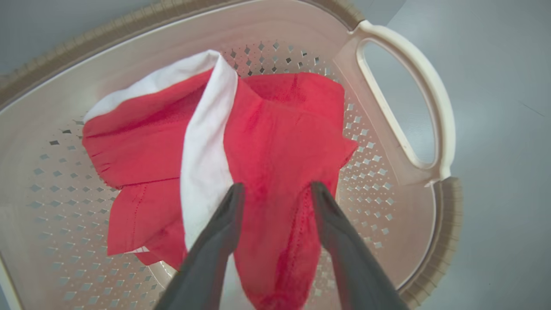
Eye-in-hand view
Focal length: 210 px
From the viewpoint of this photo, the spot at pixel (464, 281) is 0.245 m away.
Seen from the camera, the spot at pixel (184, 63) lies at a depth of 0.122 m.
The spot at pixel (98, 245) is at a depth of 0.165 m.
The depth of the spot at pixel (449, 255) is 0.095 m.
